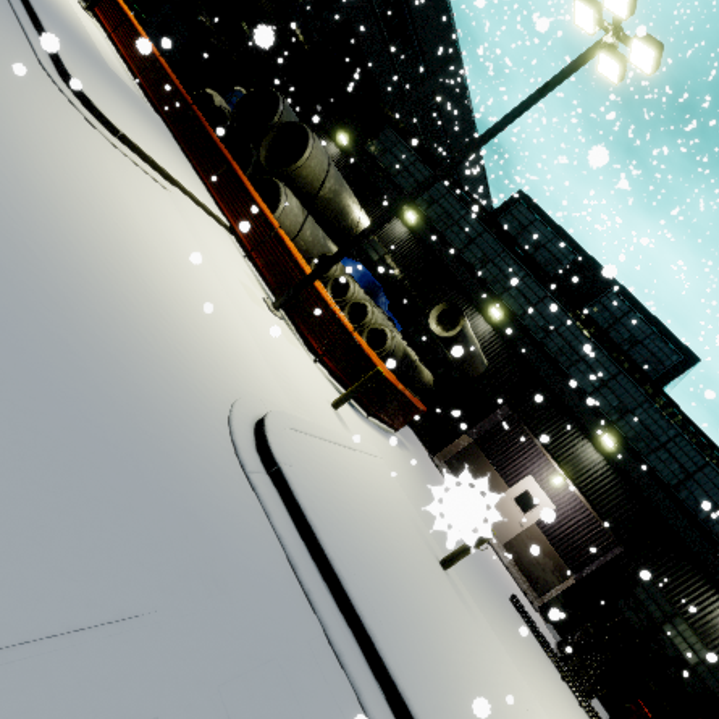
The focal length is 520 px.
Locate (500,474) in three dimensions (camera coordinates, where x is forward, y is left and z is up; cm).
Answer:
(2043, -558, -455)

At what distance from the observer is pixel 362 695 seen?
486cm

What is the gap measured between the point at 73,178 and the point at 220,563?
6056 millimetres

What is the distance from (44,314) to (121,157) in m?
7.16

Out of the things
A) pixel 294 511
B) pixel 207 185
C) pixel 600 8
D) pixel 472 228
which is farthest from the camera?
pixel 472 228

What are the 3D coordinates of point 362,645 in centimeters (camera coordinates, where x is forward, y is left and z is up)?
(535, -4, -296)

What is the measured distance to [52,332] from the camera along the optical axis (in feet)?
15.0

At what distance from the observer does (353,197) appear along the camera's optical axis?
19607 mm

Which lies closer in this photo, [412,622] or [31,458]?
[31,458]

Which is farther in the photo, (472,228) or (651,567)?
(472,228)

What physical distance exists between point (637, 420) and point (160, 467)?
1723 cm

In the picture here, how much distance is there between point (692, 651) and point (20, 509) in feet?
62.0

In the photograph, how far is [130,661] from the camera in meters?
3.09

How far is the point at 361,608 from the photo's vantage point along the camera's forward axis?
548 cm

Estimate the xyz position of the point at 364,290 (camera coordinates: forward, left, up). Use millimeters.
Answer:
(17660, -174, 2370)

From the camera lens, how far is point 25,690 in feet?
8.22

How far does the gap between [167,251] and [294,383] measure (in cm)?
326

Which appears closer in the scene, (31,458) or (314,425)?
(31,458)

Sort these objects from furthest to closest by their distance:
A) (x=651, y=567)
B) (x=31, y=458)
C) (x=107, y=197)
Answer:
(x=651, y=567) > (x=107, y=197) > (x=31, y=458)

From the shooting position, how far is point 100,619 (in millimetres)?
3094

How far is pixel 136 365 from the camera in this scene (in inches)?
215

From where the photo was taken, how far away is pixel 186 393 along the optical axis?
6.02 m

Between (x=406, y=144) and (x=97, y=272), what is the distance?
20.6 metres
